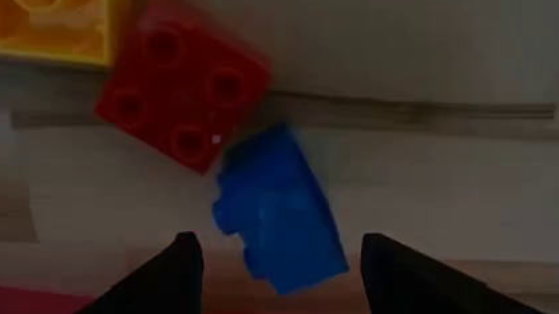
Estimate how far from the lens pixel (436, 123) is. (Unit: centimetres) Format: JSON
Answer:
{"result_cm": 12.7}
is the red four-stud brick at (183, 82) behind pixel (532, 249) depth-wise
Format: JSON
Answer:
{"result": false}
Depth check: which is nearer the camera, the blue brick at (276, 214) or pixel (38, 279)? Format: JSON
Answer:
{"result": "blue brick at (276, 214)"}
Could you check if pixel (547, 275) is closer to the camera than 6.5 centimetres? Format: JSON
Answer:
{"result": false}
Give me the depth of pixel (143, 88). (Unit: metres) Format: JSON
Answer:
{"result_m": 0.095}
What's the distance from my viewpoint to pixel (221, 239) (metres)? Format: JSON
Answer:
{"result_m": 0.140}
